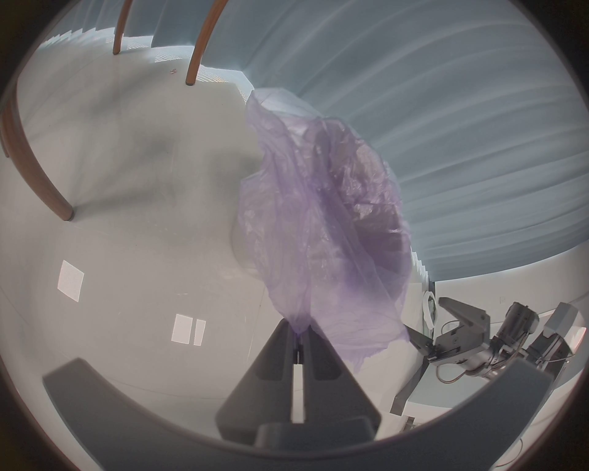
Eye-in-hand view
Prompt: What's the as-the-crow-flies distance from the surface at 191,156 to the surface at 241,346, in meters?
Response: Taking depth into account, the surface at 191,156 and the surface at 241,346 are 0.393 m apart.

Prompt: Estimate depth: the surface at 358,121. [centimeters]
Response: The surface at 358,121 has a depth from the camera of 46.0 cm.

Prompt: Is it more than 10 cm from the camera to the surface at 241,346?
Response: Yep.

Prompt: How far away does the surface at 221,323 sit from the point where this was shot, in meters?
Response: The distance between the lens and the surface at 221,323 is 0.246 m.

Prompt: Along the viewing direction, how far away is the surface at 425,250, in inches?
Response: Seen from the camera, the surface at 425,250 lies at a depth of 40.3 in.

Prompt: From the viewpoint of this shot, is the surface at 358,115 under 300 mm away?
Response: Nope.

